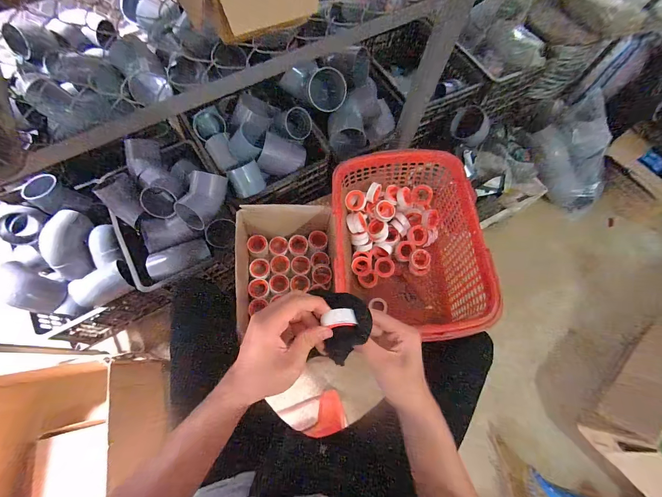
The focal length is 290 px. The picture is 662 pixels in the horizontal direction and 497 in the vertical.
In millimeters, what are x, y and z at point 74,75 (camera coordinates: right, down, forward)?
(-848, -570, 951)

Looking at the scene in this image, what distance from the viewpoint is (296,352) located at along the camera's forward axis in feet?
1.09

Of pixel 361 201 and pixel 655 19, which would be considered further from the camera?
pixel 655 19

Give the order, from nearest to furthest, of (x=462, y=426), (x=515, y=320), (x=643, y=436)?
(x=462, y=426), (x=643, y=436), (x=515, y=320)

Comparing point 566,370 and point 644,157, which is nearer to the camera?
point 566,370

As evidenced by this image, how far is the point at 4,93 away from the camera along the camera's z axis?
80.2cm

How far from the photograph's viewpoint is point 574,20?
111.4 centimetres

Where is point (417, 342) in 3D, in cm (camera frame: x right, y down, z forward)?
(10.8, 11.9, 36.8)

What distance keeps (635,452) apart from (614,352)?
28.7cm

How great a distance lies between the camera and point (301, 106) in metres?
0.94

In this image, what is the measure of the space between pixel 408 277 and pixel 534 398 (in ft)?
2.52

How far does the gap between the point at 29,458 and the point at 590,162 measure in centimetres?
219.3

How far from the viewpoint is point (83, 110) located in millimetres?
983

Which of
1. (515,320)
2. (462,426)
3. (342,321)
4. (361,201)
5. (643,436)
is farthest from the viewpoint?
(515,320)

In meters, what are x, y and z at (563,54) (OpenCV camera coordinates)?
(0.914, -0.761, 1.174)

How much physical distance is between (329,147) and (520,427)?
1.25m

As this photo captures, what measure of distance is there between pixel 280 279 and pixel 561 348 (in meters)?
1.08

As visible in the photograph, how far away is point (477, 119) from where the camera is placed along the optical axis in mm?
1116

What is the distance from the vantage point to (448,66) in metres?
1.14

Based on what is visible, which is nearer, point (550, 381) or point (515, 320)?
point (550, 381)

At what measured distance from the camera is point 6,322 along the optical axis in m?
1.22

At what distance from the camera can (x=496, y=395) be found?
45.87 inches

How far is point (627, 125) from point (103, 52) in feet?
7.09
